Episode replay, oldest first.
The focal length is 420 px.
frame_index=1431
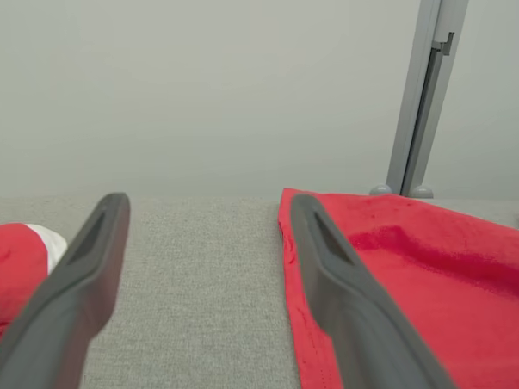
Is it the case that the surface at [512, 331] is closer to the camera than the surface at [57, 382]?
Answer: No
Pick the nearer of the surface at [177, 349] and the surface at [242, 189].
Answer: The surface at [177, 349]
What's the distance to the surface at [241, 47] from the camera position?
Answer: Approximately 64.6 centimetres
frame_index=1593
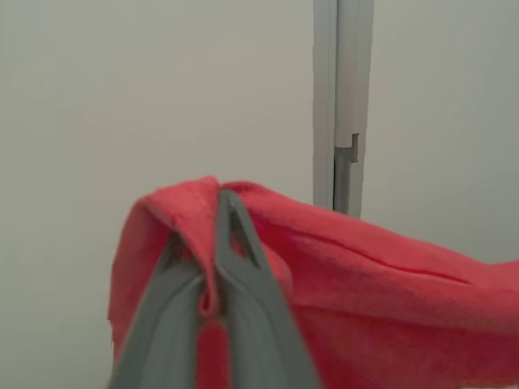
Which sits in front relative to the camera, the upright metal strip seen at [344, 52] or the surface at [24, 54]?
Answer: The surface at [24, 54]
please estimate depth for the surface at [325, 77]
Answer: Approximately 43.2 centimetres
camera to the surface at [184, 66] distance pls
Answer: Approximately 37.6 centimetres
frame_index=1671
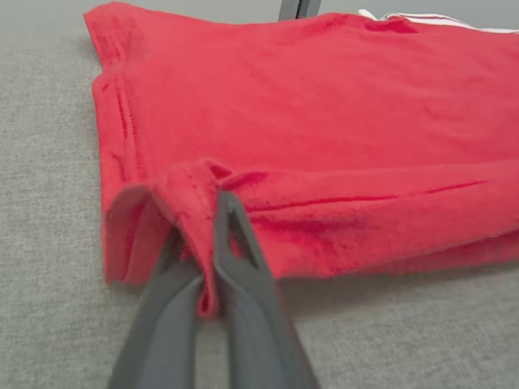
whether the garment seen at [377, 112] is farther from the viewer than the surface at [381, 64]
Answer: No
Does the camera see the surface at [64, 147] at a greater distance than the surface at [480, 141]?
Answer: No
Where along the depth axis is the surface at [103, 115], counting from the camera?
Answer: Approximately 19.9 centimetres
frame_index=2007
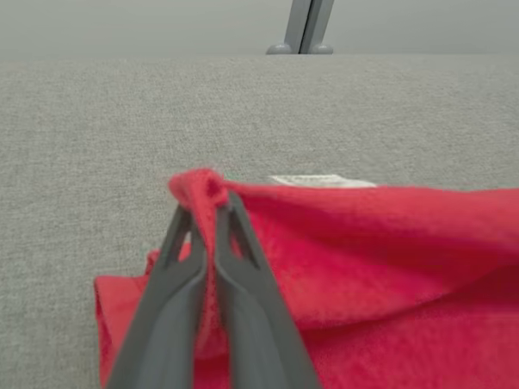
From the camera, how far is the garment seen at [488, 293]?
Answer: Approximately 17.6 centimetres
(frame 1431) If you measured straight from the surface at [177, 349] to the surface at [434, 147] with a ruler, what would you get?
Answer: Approximately 62.4 centimetres
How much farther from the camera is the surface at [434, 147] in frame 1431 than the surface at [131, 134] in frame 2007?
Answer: 51.3 centimetres
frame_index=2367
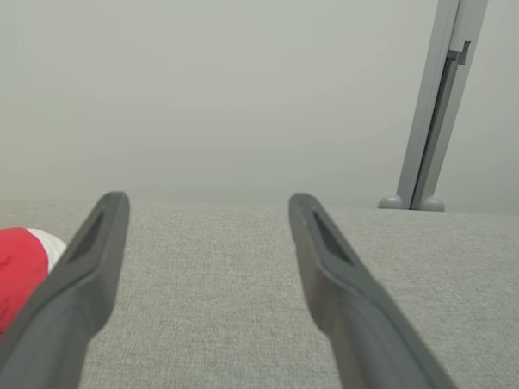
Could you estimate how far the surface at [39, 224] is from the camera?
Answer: Approximately 39.0 centimetres
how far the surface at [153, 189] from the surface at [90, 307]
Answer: Approximately 68.4 centimetres
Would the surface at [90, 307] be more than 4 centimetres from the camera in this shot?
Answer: Yes
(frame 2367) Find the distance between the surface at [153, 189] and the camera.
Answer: Approximately 74.1 centimetres
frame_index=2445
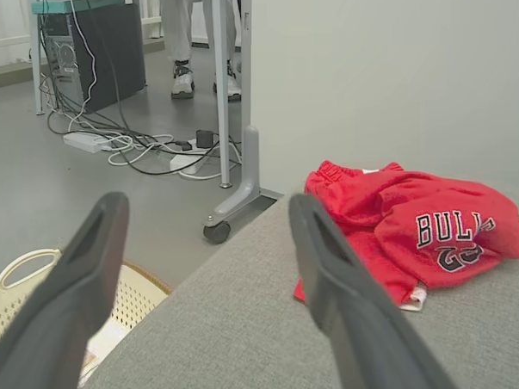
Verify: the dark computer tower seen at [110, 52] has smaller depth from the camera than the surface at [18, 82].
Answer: Yes
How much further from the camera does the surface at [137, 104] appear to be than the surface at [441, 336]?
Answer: Approximately 168.3 centimetres
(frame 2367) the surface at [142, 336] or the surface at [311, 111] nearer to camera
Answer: The surface at [142, 336]
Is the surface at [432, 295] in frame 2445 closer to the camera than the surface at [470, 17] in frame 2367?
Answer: Yes
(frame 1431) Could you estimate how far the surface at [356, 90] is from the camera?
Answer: Approximately 68.6 centimetres
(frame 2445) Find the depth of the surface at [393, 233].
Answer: Approximately 33.4 centimetres
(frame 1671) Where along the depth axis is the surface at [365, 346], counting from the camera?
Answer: Approximately 14.0 centimetres
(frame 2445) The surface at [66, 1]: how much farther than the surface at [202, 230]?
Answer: Approximately 52.2 centimetres
